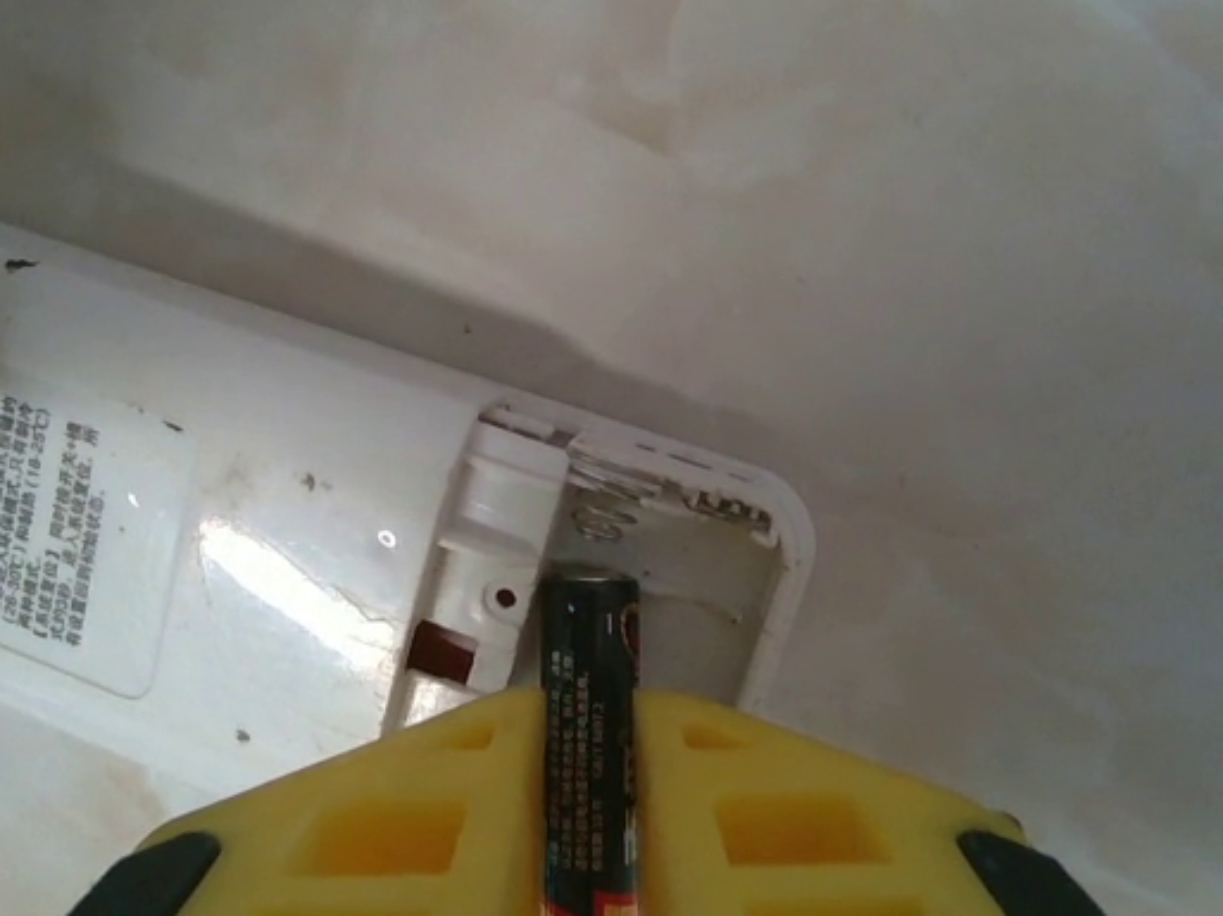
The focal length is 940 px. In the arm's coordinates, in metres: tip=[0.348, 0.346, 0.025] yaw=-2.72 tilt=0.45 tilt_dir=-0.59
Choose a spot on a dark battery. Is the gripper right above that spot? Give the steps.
Dark battery: at (591, 657)
Spot straight below the gripper: (597, 725)
Error right in the picture ≈ -0.002 m
Error up in the picture ≈ 0.006 m
Picture right, in the arm's axes = (cos(yaw), sin(yaw)) = (cos(-2.72), sin(-2.72)) = (-0.912, -0.409)
Picture up, in the arm's axes = (-sin(yaw), cos(yaw)) = (0.409, -0.912)
Move = error right × picture right + error up × picture up = -0.002 × (-0.912, -0.409) + 0.006 × (0.409, -0.912) = (0.004, -0.005) m
Target = tip + move = (0.348, 0.346) + (0.004, -0.005) = (0.352, 0.341) m
Distance to move = √(0.004² + (-0.005)²) = 0.006 m
Lined up (within 0.02 m)? 0.006 < 0.02, so yes
